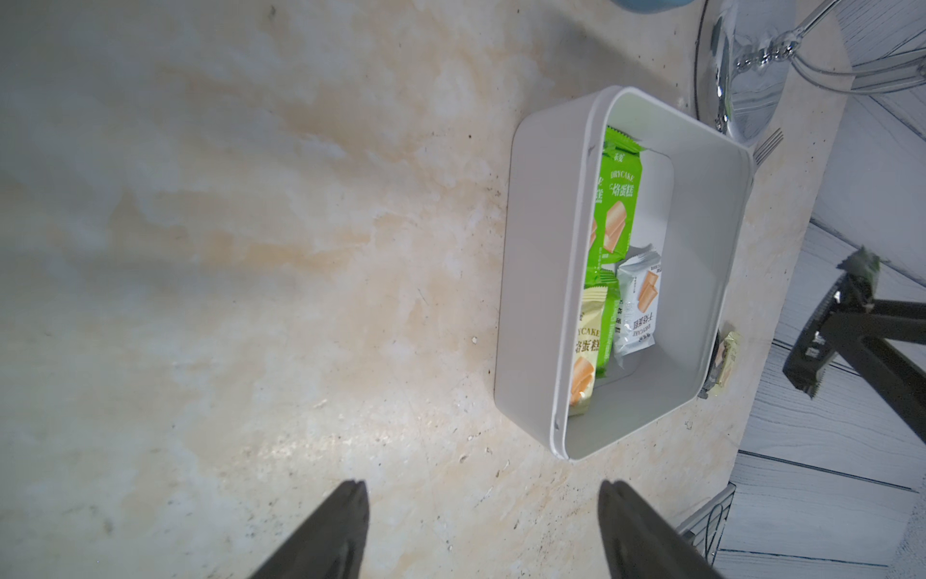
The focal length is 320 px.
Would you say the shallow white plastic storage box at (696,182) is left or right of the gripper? right
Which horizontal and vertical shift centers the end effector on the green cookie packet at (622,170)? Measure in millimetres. 96 mm right, 65 mm up
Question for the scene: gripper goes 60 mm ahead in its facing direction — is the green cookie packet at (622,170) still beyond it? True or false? true
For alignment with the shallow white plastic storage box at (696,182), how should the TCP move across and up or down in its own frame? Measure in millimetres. 175 mm right, 52 mm up
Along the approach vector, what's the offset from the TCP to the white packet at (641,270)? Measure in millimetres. 172 mm
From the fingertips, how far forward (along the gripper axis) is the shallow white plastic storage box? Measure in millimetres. 200 mm
